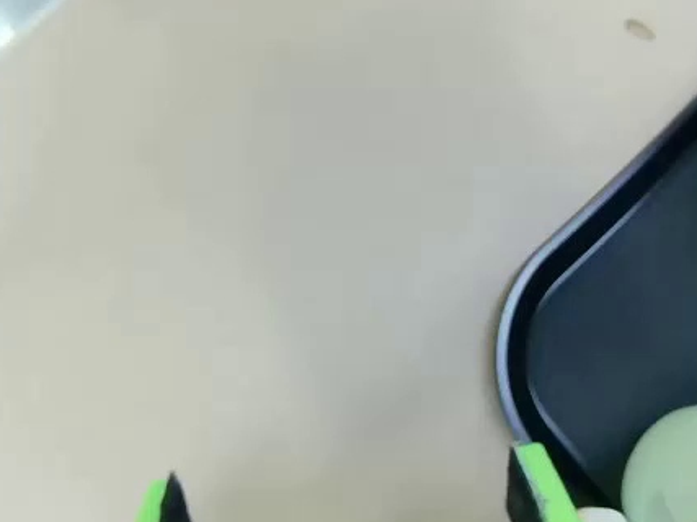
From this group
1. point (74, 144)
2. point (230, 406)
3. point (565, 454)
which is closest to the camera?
point (565, 454)

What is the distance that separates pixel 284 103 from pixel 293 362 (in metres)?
0.117

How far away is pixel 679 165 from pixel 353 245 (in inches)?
5.95

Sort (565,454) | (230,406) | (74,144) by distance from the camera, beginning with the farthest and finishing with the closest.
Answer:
1. (74,144)
2. (230,406)
3. (565,454)

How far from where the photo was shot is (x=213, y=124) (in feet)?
0.884

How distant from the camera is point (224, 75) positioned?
27.4 centimetres

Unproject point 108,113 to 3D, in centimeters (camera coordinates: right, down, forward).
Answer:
(-12.1, -7.5, 27.9)

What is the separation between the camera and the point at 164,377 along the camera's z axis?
0.824 ft

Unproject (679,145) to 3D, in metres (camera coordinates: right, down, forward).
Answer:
(0.151, -0.051, 0.239)

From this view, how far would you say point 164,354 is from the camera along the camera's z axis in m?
0.253

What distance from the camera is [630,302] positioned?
0.230 m

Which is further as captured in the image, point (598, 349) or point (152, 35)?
point (152, 35)

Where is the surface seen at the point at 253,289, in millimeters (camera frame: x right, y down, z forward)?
(-40, 12, 253)

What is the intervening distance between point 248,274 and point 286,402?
0.057 metres

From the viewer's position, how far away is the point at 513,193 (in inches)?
9.68

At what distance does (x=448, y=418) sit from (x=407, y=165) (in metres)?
0.107

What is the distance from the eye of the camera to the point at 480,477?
0.227m

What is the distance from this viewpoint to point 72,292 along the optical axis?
0.264 metres

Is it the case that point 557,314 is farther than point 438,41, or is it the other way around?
point 438,41

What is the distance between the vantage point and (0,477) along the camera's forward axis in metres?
0.252

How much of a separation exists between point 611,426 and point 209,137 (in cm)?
21.8

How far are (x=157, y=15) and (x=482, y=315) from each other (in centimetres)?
22.3

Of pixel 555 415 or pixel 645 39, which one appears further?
pixel 645 39
